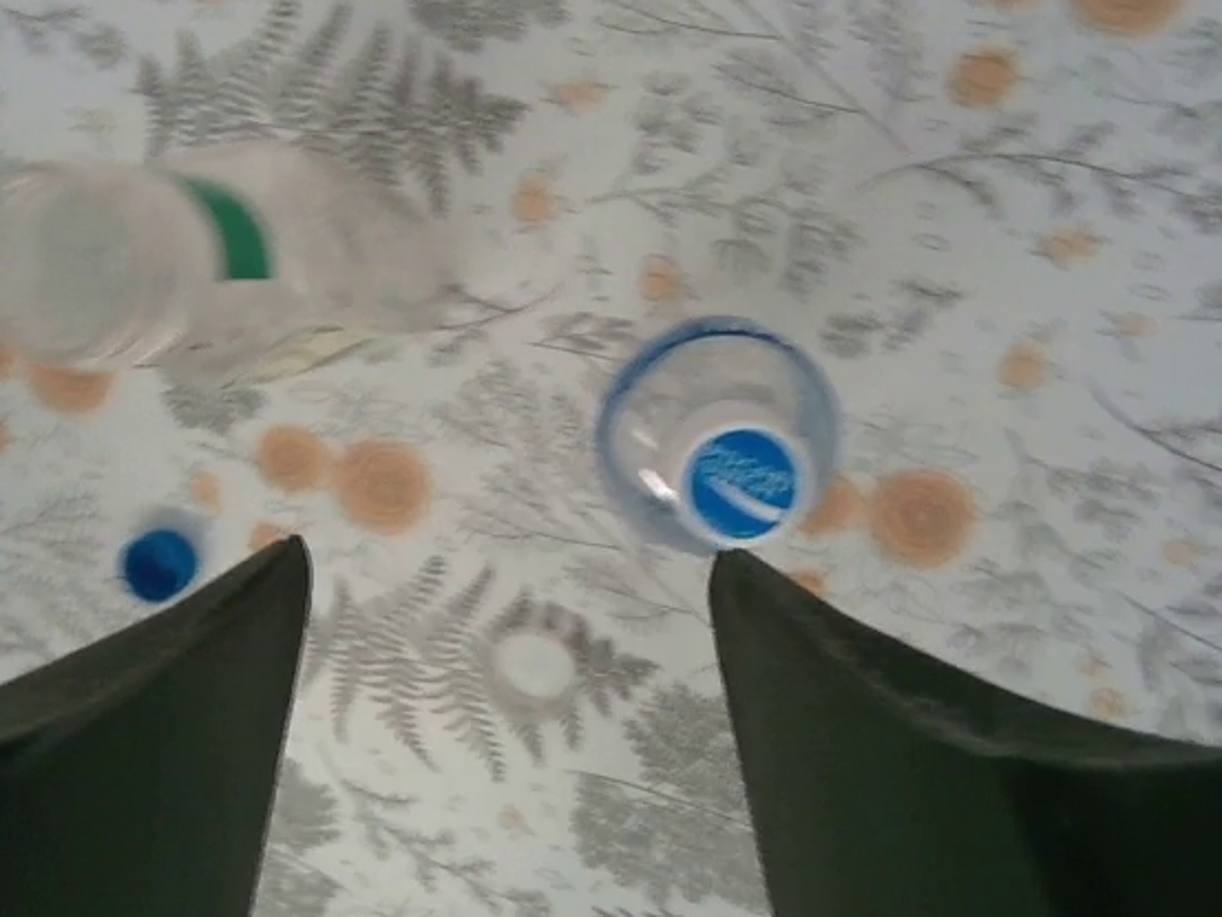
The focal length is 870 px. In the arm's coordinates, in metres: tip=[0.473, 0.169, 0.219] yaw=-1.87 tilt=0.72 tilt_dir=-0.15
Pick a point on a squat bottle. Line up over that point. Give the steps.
Squat bottle: pixel (723, 447)
Spot straight below the gripper: (581, 420)
Gap right in the image: about 0.040 m
Gap up in the image: about 0.014 m (measured in the arm's xy plane; from this camera angle, the point appears below the landing spot)
Image right, in the arm's axes = (cos(yaw), sin(yaw)) = (cos(-1.87), sin(-1.87)) = (-0.295, -0.956)
Image up, in the arm's axes = (-sin(yaw), cos(yaw)) = (0.956, -0.295)
Move = gap right * image right + gap up * image up = 0.040 * (-0.295, -0.956) + 0.014 * (0.956, -0.295) = (0.002, -0.042) m
Goal = tip + move = (0.473, 0.169) + (0.002, -0.042) = (0.475, 0.127) m
Distance to move = sqrt(0.002^2 + (-0.042)^2) = 0.042 m
Lined up to begin with (within 0.02 m)? 0.042 >= 0.02, so no
